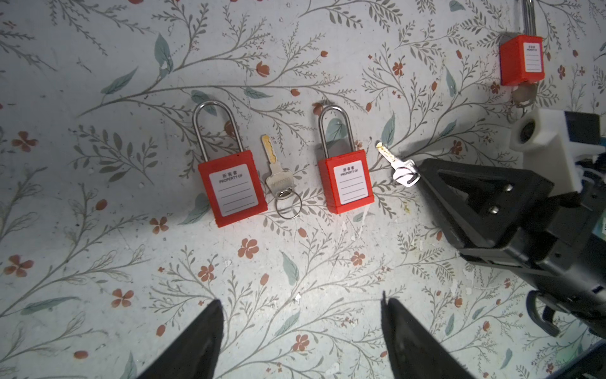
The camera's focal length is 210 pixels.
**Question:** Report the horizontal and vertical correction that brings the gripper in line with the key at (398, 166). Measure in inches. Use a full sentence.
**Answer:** Getting the TCP in line with the key at (398, 166) takes 3.9 inches right and 0.4 inches up.

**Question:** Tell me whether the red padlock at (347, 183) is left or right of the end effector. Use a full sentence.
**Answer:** Relative to the gripper, the red padlock at (347, 183) is on the right.

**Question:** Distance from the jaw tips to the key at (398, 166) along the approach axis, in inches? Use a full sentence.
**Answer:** Counting only the direction the gripper points, the key at (398, 166) is ahead of the jaw tips by 5.6 inches.

